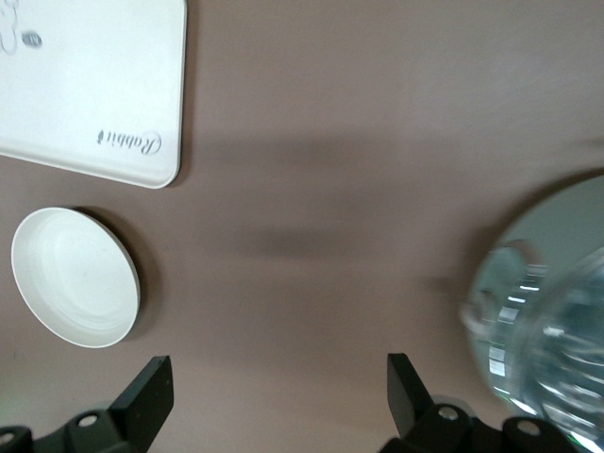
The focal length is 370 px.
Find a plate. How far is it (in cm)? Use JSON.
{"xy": [73, 277], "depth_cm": 50.3}
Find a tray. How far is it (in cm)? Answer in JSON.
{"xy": [89, 85], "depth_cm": 40.9}
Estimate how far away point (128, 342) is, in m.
0.508
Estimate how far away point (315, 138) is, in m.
0.363
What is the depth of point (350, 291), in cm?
39.7
